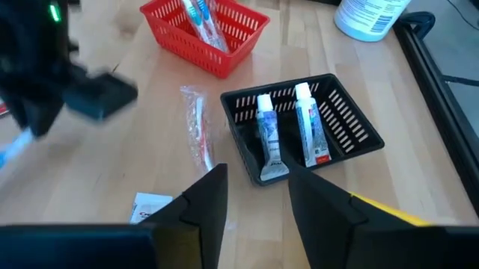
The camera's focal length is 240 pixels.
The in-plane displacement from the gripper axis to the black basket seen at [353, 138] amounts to 12.8 centimeters to the right and 5.3 centimeters down.
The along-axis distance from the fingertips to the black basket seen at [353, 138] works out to 17.5 centimeters.
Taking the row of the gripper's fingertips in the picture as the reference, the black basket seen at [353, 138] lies above it.
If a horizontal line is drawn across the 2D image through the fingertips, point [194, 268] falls below it.
